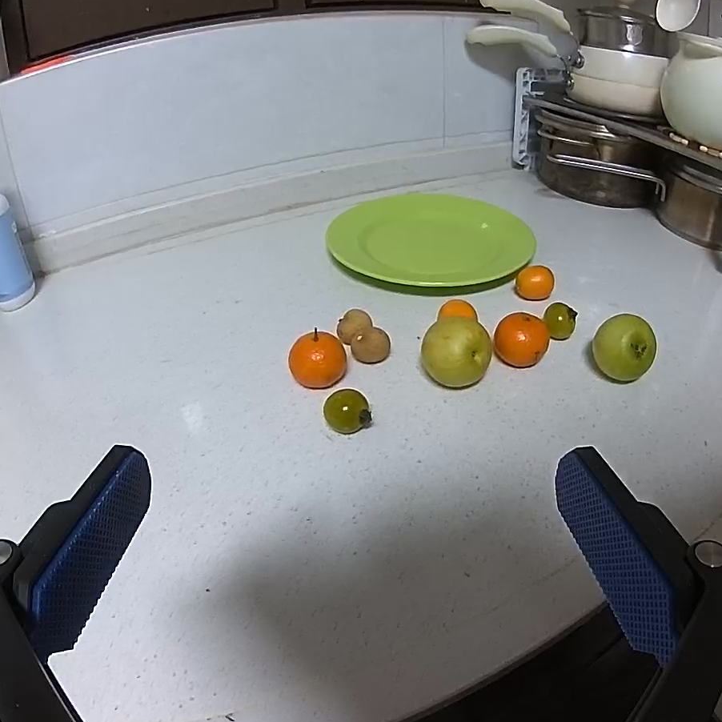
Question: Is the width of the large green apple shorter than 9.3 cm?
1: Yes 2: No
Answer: 1: Yes

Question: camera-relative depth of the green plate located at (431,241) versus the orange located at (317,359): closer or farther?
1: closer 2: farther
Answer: 2: farther

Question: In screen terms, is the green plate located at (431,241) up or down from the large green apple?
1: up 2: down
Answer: 1: up

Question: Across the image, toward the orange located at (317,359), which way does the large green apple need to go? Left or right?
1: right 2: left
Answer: 2: left

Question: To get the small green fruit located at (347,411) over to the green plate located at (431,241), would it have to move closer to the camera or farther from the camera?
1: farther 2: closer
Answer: 1: farther

